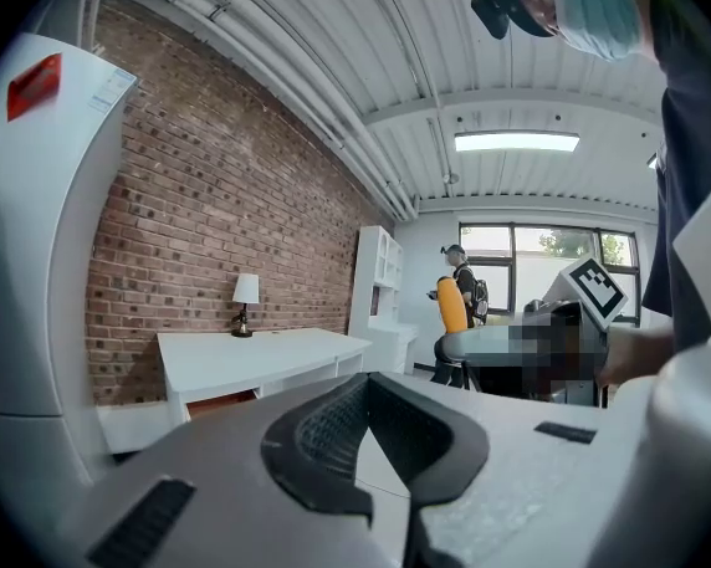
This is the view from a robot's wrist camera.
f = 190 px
please estimate depth for the surface at (453,167)
Give it in cm. Reply in plain English. Seen from the camera, the surface at (453,167) lies at a depth of 220.3 cm.
For this image, determine the depth of the open drawer seen at (218,402). Give it in cm. Reply in plain English. The camera is separated from the open drawer seen at (218,402) by 63.3 cm.
How much deeper does the surface at (383,269) sit in the image than the white desk seen at (261,352), in cm? Reply in plain English. From the camera, the surface at (383,269) is more distant than the white desk seen at (261,352) by 144.2 cm.
